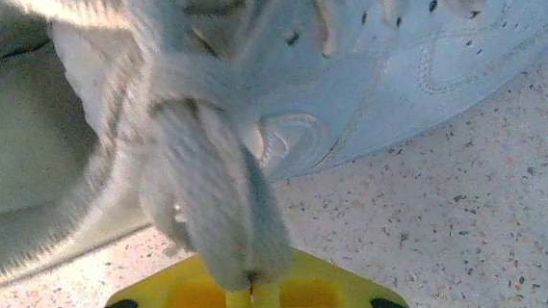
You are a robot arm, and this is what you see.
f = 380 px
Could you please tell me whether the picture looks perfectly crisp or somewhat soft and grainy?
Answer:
The picture looks somewhat soft and grainy.
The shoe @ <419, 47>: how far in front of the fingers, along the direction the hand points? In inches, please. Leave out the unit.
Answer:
1.8
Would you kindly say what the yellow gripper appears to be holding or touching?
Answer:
It appears to be gripping the end of a thick whitish lace.
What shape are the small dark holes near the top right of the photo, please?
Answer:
Roughly round
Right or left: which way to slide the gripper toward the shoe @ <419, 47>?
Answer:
right
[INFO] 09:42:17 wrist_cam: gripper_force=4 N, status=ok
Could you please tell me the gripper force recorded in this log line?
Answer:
4 N
